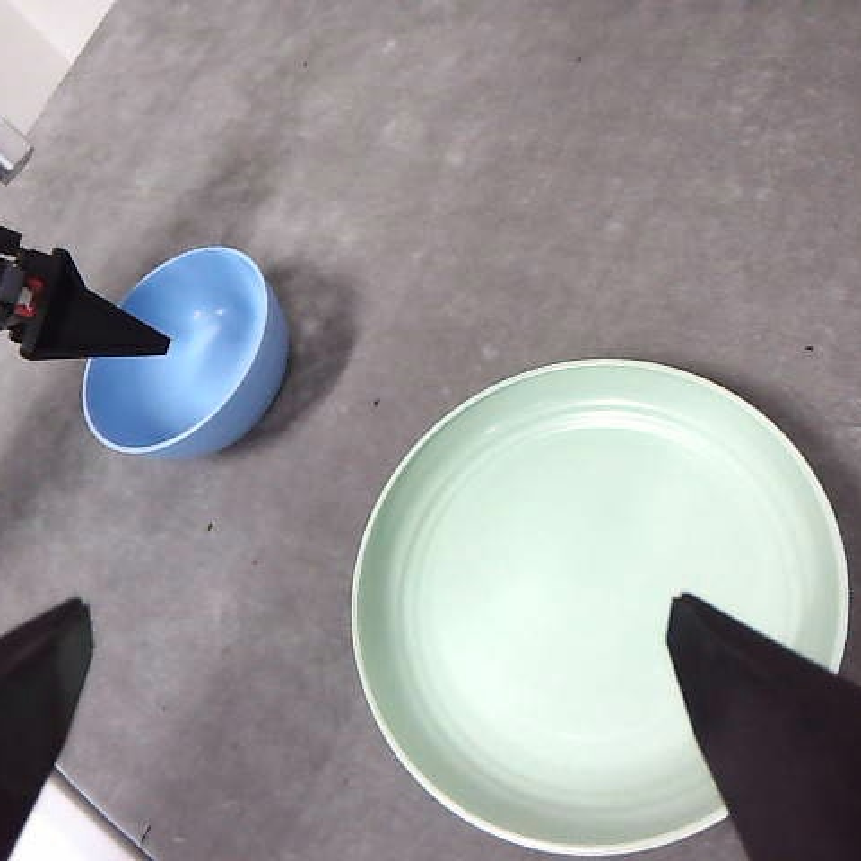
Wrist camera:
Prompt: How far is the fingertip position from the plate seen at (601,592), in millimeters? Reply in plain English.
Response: It measures 240 mm.

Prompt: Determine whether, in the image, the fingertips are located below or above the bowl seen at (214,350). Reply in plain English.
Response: In the image, the fingertips are below the bowl seen at (214,350).

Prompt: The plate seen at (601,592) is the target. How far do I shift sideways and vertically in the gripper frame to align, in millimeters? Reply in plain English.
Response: Move the gripper 93 mm right and 116 mm down.

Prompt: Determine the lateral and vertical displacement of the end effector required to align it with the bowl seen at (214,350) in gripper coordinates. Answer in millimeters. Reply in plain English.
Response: The in-plane displacement from the gripper axis to the bowl seen at (214,350) amounts to 106 mm left and 69 mm down.

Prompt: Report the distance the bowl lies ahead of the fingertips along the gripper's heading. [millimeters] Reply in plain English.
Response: I'd say 397 mm.

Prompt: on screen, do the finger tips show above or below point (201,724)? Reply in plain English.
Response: In the photo, the finger tips are above point (201,724).

